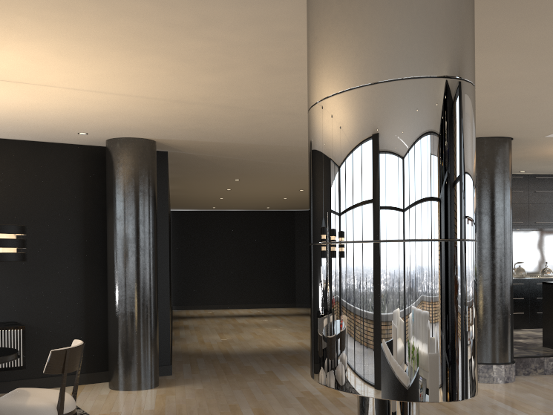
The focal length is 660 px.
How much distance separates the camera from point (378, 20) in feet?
8.26

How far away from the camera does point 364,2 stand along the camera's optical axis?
2.56 m

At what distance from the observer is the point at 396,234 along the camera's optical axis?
7.95ft

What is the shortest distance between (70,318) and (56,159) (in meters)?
1.80

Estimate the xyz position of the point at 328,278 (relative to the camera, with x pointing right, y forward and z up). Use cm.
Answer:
(21, 266, -29)

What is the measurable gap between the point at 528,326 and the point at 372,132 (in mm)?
9130

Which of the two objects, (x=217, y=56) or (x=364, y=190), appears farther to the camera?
(x=217, y=56)

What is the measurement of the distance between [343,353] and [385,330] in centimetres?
23

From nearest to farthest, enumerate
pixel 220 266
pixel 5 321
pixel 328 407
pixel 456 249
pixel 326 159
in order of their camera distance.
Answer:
pixel 456 249, pixel 326 159, pixel 328 407, pixel 5 321, pixel 220 266

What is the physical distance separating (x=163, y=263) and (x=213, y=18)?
469 centimetres

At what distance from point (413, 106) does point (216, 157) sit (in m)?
6.34

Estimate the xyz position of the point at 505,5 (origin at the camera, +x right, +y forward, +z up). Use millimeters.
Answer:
(1202, 3548, 1053)

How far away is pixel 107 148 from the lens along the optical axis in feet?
23.7

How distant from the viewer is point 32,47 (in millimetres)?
4117

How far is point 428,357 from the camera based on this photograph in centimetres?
235

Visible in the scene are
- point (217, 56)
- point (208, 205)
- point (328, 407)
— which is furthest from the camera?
point (208, 205)

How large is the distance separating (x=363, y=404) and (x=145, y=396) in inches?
176

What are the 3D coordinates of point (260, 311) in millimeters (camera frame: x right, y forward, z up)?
(-431, 17121, -2742)

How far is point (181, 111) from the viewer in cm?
593

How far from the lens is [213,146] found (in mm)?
7780

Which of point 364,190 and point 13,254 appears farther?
point 13,254

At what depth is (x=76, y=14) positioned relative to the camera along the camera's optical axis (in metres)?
3.58
